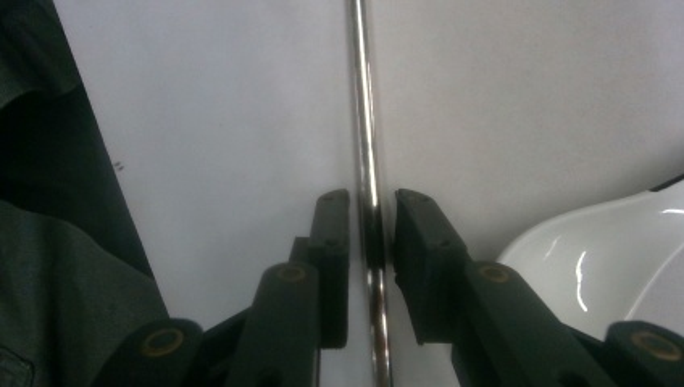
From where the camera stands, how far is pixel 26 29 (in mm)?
163

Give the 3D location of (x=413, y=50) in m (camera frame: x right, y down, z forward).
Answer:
(0.022, -0.044, 0.109)

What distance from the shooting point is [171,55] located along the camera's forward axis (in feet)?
0.360

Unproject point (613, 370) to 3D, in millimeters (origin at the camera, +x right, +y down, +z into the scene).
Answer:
(38, 25, 49)

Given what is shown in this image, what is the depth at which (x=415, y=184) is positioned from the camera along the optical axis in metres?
0.111

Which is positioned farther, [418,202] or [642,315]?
[642,315]

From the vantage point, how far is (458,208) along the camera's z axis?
0.364ft

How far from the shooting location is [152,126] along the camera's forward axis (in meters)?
0.111

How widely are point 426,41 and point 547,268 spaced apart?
77 millimetres

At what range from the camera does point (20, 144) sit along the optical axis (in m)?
0.156

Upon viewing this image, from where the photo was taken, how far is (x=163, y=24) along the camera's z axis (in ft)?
0.359

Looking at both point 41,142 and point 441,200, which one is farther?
point 41,142

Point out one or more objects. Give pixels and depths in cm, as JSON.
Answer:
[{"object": "thin metal rod", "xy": [365, 121], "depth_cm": 10.9}]

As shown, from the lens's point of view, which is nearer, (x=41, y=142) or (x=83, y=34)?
(x=83, y=34)

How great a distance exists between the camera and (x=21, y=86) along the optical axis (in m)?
0.146

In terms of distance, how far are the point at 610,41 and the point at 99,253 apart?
0.216 meters

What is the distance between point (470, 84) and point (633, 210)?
5.9cm

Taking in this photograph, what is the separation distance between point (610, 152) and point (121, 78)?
15.6 centimetres
